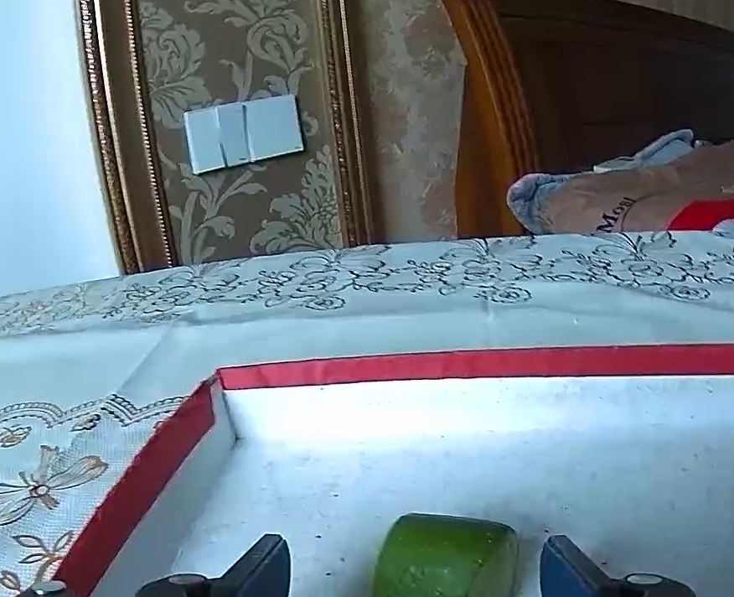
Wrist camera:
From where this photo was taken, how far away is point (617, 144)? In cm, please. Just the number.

128

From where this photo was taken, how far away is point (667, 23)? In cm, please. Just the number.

148

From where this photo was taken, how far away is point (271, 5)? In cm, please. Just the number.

86

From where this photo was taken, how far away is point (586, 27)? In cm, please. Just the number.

125

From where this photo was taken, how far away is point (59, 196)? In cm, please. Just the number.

78

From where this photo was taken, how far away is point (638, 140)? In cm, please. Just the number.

133

